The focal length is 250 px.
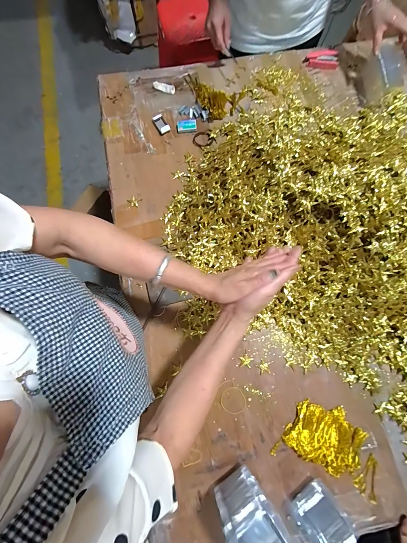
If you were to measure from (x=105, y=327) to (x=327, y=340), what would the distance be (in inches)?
19.61

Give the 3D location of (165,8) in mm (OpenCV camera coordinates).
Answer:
(-173, -1185, 1112)

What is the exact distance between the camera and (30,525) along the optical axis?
151 millimetres

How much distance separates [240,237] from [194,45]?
1.133m

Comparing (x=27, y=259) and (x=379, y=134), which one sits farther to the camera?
(x=379, y=134)

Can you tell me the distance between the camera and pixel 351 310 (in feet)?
1.782

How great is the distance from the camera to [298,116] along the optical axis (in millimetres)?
700

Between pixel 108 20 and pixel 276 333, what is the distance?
2098 mm

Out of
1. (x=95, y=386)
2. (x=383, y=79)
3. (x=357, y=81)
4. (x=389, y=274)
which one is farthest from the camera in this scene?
(x=357, y=81)

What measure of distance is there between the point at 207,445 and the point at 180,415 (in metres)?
0.246

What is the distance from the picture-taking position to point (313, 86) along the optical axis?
730mm

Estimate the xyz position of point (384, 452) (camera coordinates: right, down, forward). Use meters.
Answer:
(0.383, 0.384, 0.522)

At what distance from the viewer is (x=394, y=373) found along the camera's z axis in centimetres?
55.5

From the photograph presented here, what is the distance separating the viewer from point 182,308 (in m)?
0.580

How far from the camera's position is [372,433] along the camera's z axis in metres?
0.531

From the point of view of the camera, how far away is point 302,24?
0.731 m

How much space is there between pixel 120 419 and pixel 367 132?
850 mm

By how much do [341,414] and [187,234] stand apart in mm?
529

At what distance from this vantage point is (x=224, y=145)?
2.118 ft

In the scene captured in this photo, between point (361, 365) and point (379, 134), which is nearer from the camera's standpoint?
point (361, 365)

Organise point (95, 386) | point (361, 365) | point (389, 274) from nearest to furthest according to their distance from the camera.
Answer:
1. point (95, 386)
2. point (389, 274)
3. point (361, 365)

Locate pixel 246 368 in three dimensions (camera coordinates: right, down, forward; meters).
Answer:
(0.096, 0.220, 0.556)

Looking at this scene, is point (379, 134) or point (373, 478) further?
point (379, 134)
